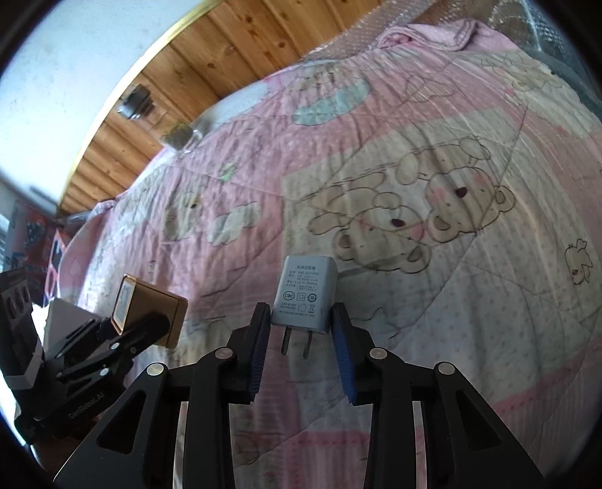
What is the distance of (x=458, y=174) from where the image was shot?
133mm

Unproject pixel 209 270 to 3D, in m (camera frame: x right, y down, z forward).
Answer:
(-0.085, 0.021, 0.210)

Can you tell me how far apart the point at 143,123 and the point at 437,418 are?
527 mm

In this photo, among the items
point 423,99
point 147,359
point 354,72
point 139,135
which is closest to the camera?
point 423,99

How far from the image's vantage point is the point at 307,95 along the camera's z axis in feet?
0.919

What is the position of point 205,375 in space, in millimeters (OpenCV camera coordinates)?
(-30, 42, 63)

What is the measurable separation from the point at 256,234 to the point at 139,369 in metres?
0.228

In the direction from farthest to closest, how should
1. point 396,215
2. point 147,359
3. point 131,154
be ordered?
point 131,154
point 147,359
point 396,215

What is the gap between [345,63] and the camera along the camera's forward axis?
28.8 centimetres

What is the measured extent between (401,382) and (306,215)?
143 mm

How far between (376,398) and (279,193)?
0.607 feet

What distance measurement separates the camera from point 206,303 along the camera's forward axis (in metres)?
0.195

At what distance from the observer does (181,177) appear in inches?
14.22

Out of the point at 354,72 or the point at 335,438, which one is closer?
the point at 335,438

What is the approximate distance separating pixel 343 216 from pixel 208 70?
42.0 cm

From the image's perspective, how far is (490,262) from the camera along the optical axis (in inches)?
3.99

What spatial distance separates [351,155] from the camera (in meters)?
0.189

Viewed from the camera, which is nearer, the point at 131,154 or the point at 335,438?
the point at 335,438

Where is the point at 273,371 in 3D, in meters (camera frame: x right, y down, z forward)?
(-0.017, 0.082, 0.138)

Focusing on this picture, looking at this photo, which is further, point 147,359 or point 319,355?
point 147,359

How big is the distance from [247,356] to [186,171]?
0.379m

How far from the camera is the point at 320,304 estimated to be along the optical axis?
0.111 m

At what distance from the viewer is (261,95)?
35.1 centimetres
